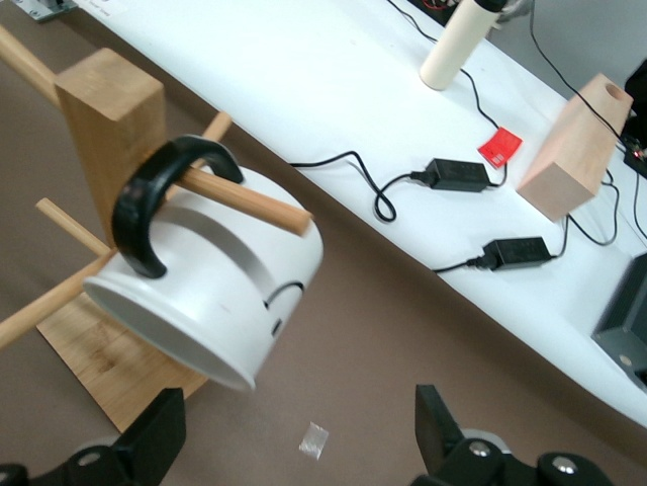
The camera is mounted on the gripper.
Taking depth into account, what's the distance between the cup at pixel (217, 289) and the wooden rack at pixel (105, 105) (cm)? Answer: ~7.9 cm
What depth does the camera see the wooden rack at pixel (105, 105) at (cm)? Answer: ~13.7 cm
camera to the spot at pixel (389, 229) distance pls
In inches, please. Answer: ~23.9 in
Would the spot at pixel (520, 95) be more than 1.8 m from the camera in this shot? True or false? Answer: False
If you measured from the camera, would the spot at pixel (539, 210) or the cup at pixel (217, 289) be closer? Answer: The cup at pixel (217, 289)
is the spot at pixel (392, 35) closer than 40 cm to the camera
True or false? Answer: False
